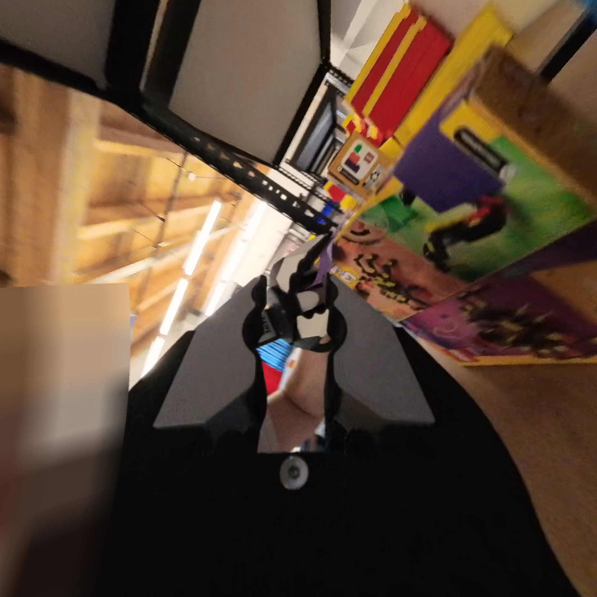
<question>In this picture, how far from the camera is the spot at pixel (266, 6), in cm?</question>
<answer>About 66.8cm</answer>
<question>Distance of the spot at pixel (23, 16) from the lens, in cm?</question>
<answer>About 28.7cm</answer>
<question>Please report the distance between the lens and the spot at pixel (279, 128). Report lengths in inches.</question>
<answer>About 52.7in</answer>
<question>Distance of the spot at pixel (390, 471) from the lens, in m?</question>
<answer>About 0.050m</answer>
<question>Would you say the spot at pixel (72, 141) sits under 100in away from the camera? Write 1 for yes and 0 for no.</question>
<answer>1</answer>
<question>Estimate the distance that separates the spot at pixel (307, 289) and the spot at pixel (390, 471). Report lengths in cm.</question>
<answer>About 21.5cm</answer>
